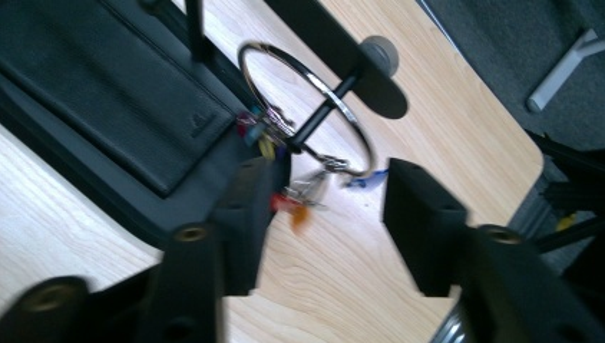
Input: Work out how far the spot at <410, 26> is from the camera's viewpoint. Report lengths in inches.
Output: about 13.8 inches
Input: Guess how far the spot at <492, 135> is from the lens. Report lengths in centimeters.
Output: about 37.5 centimeters
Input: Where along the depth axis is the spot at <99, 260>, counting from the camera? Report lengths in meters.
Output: about 0.257 meters
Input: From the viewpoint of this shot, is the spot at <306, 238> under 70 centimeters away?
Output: yes
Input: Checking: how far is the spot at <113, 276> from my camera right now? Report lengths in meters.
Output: about 0.259 meters
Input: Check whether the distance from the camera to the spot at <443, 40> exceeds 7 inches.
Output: yes
